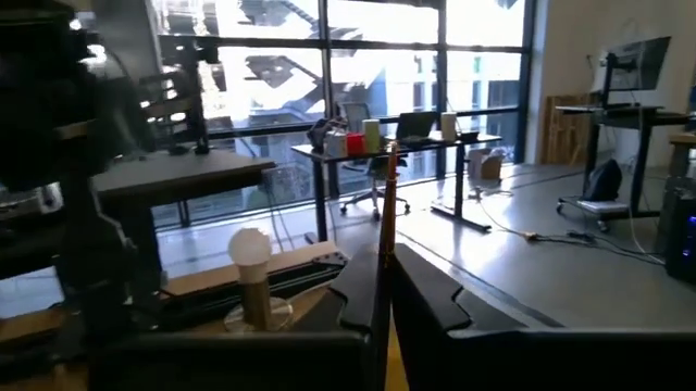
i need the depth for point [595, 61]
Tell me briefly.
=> Estimated at 4.98 m.
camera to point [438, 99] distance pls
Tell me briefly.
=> Roughly 4.24 m.
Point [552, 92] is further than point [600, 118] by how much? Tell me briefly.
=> 2.08 m behind.
